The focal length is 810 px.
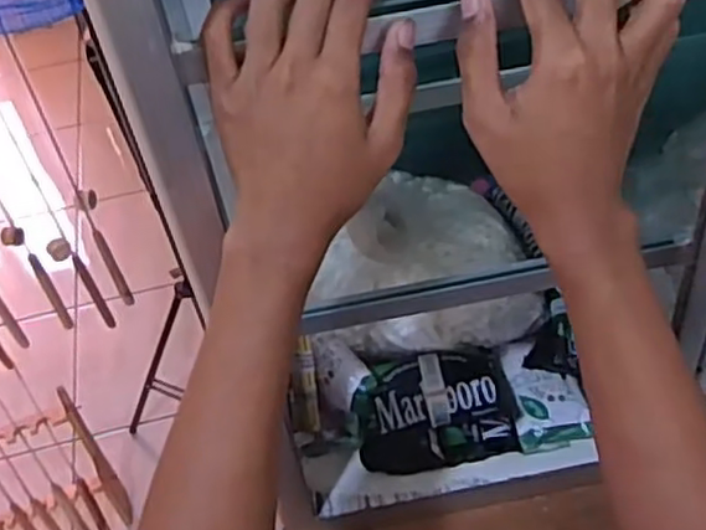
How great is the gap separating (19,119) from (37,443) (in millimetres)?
612

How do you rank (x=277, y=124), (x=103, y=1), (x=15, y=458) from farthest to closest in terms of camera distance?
(x=15, y=458) > (x=277, y=124) > (x=103, y=1)

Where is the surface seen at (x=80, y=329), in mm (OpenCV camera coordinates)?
(-461, 109, 1381)

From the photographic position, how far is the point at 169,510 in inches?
16.05

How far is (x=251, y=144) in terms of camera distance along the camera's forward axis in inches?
15.67

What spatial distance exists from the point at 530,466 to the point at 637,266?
1.052 ft

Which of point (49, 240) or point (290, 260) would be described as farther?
point (49, 240)

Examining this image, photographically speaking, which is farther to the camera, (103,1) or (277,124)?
(277,124)

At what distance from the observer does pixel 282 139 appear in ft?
1.290

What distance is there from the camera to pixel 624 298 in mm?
402

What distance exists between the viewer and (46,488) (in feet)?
4.856

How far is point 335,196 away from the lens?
1.325 feet

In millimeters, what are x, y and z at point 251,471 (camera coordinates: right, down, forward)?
(-51, 104, 412)

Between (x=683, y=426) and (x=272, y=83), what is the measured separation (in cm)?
26.4

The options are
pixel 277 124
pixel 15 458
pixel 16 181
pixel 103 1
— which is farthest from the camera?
pixel 15 458

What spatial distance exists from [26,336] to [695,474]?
3.831ft

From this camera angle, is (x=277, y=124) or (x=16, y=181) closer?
(x=277, y=124)

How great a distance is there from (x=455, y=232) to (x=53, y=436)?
1012mm

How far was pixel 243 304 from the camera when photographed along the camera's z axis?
407 millimetres

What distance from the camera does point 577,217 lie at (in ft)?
1.279

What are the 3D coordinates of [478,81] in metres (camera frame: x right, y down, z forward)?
(0.060, -0.088, 0.388)

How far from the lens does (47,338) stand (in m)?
1.356

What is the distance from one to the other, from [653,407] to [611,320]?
47 mm
